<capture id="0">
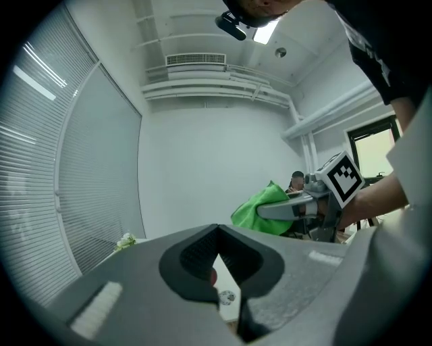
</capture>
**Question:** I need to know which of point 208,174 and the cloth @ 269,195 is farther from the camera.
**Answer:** In terms of distance to the camera, between point 208,174 and the cloth @ 269,195 the larger belongs to point 208,174.

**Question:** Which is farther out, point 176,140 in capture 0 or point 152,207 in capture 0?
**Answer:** Depth comparison of point 176,140 in capture 0 and point 152,207 in capture 0: the farther is point 176,140 in capture 0.

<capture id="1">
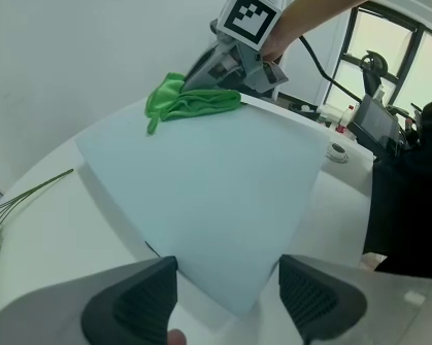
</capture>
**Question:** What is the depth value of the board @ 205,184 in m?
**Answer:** The board @ 205,184 lies at roughly 0.12 m from the camera.

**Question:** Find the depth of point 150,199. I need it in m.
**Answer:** Measured from the camera, point 150,199 is 0.12 m away.

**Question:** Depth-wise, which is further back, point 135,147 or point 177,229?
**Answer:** As for point 135,147 and point 177,229, the farther away is point 135,147.

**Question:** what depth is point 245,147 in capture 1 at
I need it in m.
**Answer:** Point 245,147 in capture 1 lies at roughly 0.14 m from the camera.

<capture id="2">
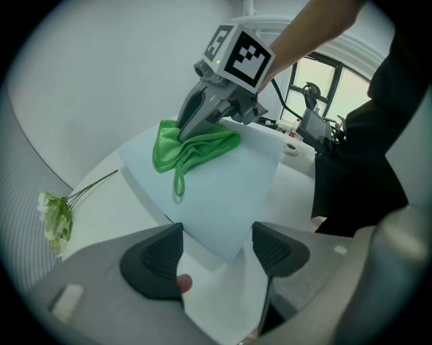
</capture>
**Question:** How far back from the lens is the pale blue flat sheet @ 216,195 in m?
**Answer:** From the look of it, the pale blue flat sheet @ 216,195 is 0.11 m from the camera.

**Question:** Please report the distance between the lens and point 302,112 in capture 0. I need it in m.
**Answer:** The picture puts point 302,112 in capture 0 at a depth of 1.48 m.

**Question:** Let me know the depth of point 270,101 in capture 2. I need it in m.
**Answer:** Looking through the camera, point 270,101 in capture 2 is about 1.73 m away.

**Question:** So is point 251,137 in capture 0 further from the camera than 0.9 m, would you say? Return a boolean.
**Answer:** True

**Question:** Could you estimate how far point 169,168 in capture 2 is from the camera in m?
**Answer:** The estimated depth of point 169,168 in capture 2 from the camera is 0.15 m.

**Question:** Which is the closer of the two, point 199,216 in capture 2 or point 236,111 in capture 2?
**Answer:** In the comparison between point 199,216 in capture 2 and point 236,111 in capture 2, the closer to the camera is point 199,216 in capture 2.

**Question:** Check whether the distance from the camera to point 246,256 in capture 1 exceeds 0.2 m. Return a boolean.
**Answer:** False

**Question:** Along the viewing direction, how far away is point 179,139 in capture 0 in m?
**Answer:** Seen from the camera, point 179,139 in capture 0 lies at a depth of 1.62 m.

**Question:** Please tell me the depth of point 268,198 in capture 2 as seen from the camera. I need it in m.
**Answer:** From the look of it, point 268,198 in capture 2 is 0.17 m from the camera.

